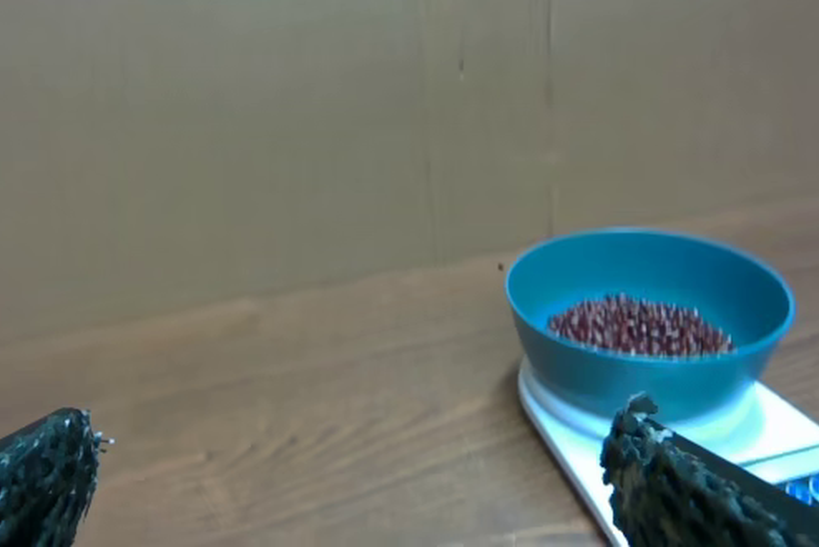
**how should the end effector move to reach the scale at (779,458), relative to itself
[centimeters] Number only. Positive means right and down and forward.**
+24.4, +17.3, +15.5

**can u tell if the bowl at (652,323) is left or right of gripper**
right

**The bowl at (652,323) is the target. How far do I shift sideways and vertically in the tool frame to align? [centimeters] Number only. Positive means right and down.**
+21.0, +14.5

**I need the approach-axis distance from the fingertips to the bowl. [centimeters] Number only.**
25.3

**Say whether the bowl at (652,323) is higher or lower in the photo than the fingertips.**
higher

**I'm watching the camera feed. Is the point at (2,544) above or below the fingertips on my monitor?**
below

